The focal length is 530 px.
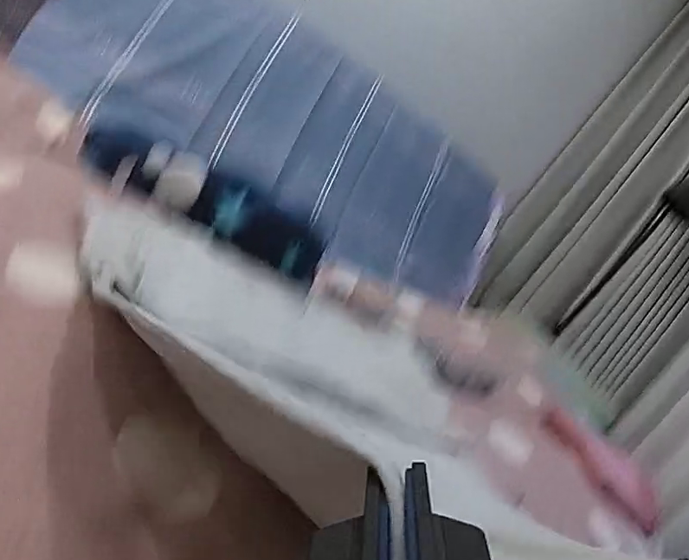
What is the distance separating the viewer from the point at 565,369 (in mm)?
1356

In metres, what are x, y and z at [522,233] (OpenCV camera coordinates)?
(0.666, -0.187, 1.940)

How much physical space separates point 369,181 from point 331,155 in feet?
0.45

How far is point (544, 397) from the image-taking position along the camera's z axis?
1.11 metres

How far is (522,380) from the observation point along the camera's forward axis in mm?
1129

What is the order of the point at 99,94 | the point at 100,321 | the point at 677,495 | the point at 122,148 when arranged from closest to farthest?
the point at 100,321
the point at 122,148
the point at 99,94
the point at 677,495

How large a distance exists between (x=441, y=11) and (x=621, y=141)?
0.83 metres

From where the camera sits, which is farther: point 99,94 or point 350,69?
point 350,69

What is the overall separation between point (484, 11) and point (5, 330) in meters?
1.67

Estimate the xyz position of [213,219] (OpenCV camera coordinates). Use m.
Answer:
(-0.156, -0.074, 0.620)

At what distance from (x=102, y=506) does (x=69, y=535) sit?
0.086 ft

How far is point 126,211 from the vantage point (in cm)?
54.1

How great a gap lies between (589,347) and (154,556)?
159.0 cm

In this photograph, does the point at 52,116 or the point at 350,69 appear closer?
the point at 52,116

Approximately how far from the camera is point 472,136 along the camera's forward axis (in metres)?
1.73

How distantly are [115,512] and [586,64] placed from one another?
2073 millimetres

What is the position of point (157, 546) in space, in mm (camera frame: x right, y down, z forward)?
(-89, 117, 211)

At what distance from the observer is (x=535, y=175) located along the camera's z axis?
194.8cm

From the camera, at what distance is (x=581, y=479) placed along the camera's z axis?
28.08 inches

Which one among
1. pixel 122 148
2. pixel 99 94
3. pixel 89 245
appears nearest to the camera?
pixel 89 245

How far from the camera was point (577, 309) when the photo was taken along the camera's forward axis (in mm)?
1627

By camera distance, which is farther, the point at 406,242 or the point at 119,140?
the point at 406,242

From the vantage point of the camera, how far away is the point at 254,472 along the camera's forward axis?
0.988ft
